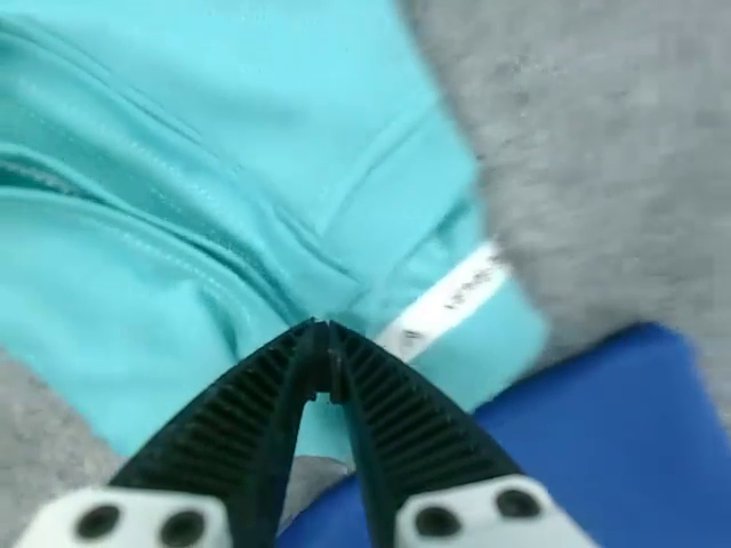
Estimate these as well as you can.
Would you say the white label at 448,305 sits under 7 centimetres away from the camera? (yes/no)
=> no
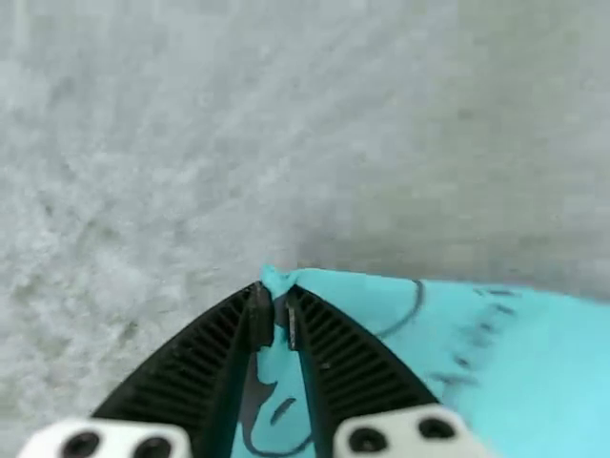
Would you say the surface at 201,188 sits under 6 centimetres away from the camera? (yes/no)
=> no
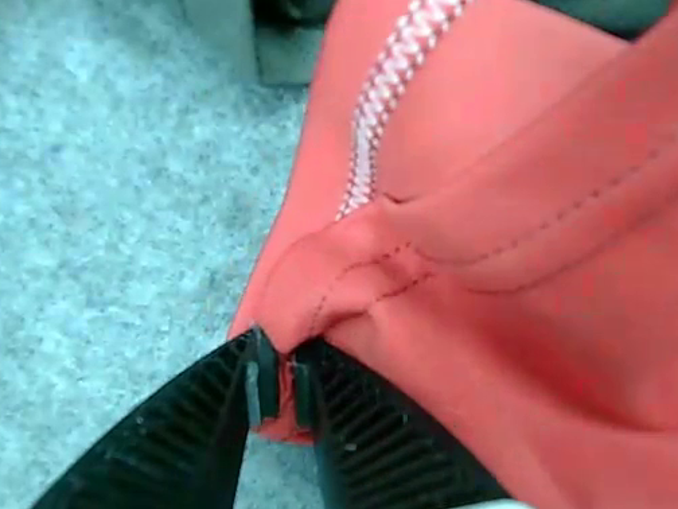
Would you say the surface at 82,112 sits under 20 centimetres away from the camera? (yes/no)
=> yes
